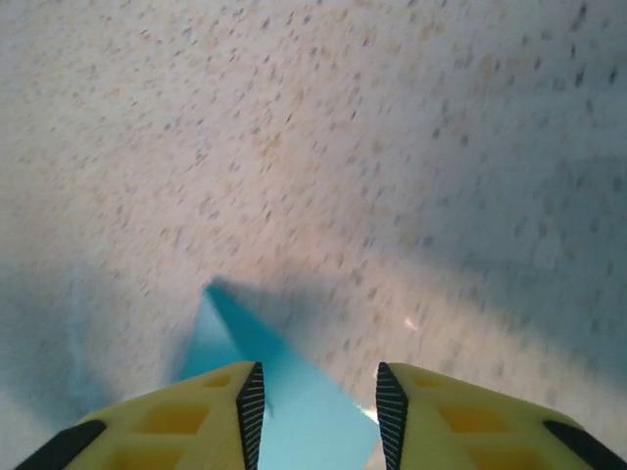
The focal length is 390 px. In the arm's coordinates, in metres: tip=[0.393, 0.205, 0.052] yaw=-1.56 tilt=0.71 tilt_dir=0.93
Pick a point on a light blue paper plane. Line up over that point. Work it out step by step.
Light blue paper plane: pixel (316, 430)
Where the gripper would land: (390, 336)
Gap right in the image ~ -0.031 m
Gap up in the image ~ -0.043 m
Image right, in the arm's axes = (cos(yaw), sin(yaw)) = (cos(-1.56), sin(-1.56)) = (0.011, -1.000)
Image up, in the arm's axes = (-sin(yaw), cos(yaw)) = (1.000, 0.011)
Move = gap right * image right + gap up * image up = -0.031 * (0.011, -1.000) + (-0.043) * (1.000, 0.011) = (-0.043, 0.031) m
Goal = tip + move = (0.393, 0.205) + (-0.043, 0.031) = (0.350, 0.236) m
Distance to move = sqrt((-0.043)**2 + 0.031**2) = 0.053 m
Lined up before moving (within 0.02 m)? 0.053 >= 0.02, so no
